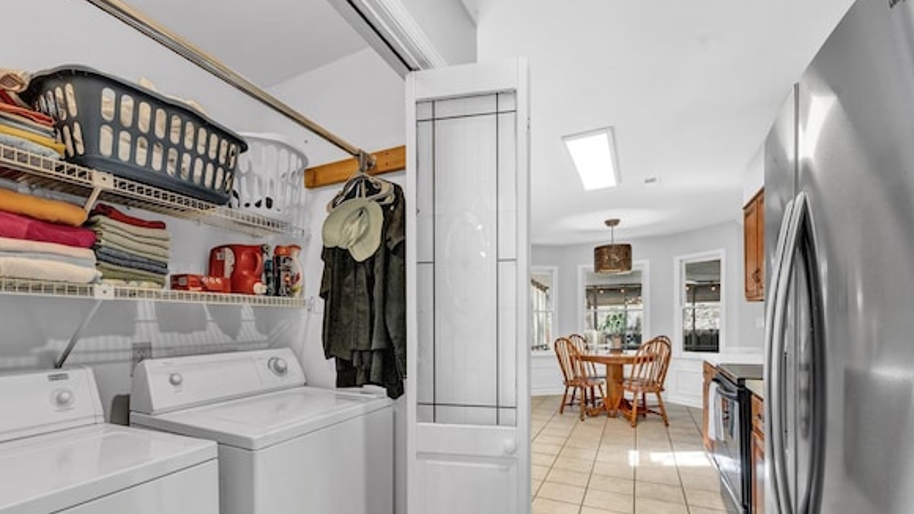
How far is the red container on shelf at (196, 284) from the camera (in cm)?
174.7
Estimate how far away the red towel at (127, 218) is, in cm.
147.6
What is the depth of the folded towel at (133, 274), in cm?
148.5
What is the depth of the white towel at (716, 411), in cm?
287.7
